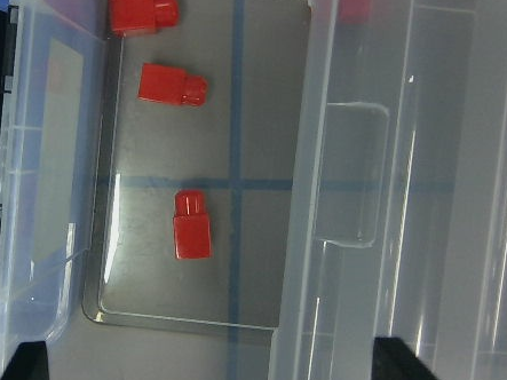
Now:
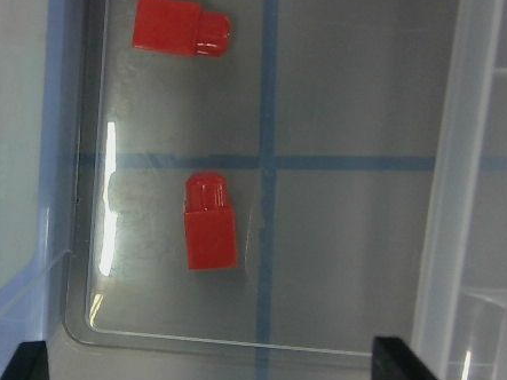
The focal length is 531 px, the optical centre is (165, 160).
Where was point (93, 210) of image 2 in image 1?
[106, 217]
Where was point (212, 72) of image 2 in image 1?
[194, 117]
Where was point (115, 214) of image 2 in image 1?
[122, 221]
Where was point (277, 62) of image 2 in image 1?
[241, 110]
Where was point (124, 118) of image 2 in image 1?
[131, 150]
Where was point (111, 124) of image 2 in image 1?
[121, 154]
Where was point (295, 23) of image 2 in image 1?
[254, 83]
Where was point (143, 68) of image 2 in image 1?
[145, 114]
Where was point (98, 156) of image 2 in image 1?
[111, 177]
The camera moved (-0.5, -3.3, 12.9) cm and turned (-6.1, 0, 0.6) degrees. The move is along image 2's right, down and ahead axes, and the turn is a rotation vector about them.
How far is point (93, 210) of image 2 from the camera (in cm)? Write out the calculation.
In image 1: (106, 217)
Lens distortion: small
Without the rotation = (106, 217) rotated by (6.1, 0, -0.6) degrees = (107, 161)
Disparity in y = 161 - 210 = -49 px
Pixels from centre = 161 - 160 = 1 px
Depth = (focal length × move down - pixels from centre × move ahead) / disparity = (531 × (-3.3) - 1 × 12.9) / (-49) = (-1752.3 - 12.9) / (-49) = -1765.2 / (-49) = 36.0 cm
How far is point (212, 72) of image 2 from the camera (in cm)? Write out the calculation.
In image 1: (194, 117)
Lens distortion: small
Without the rotation = (194, 117) rotated by (6.1, 0, -0.6) degrees = (194, 59)
Disparity in x = 194 - 212 = -18 px
Pixels from centre = 194 - 165 = 29 px
Depth = (focal length × move right - pixels from centre × move ahead) / disparity = (531 × (-0.5) - 29 × 12.9) / (-18) = (-265.5 - 374.1) / (-18) = -639.6 / (-18) = 35.5 cm
